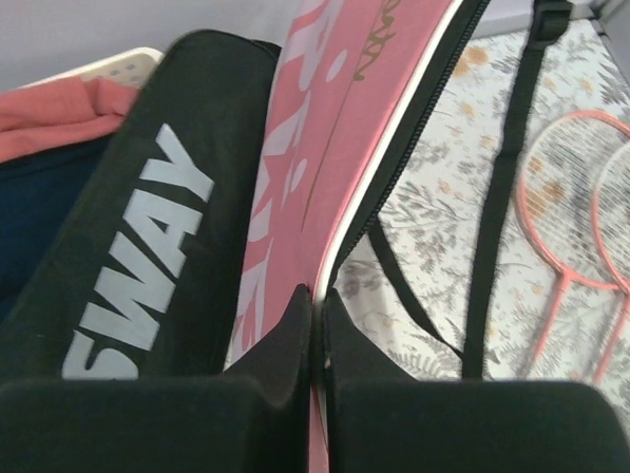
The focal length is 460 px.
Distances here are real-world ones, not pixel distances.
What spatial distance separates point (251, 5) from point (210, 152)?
19.9 cm

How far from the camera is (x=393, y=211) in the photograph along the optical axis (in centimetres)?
49.3

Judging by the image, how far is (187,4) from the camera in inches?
16.59

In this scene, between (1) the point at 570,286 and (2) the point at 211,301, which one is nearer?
(2) the point at 211,301

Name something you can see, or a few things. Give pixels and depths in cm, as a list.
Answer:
- white slatted basket (130, 59): 40.4 cm

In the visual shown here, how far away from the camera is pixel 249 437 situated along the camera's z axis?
0.115 feet

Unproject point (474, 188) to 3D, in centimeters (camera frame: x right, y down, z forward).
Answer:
(18.4, -5.6, 52.0)

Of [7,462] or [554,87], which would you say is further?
[554,87]

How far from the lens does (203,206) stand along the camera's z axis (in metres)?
0.336

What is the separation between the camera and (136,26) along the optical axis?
424mm

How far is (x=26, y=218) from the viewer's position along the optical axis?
0.364 m

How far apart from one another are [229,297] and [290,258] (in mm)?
197

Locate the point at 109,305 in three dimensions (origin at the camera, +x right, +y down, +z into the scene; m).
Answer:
(-0.140, 0.047, 0.311)

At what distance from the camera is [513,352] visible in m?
0.464

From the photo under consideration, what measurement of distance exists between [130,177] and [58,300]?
0.096 meters

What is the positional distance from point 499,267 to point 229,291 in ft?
1.004

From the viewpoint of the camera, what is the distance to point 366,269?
1.525 ft
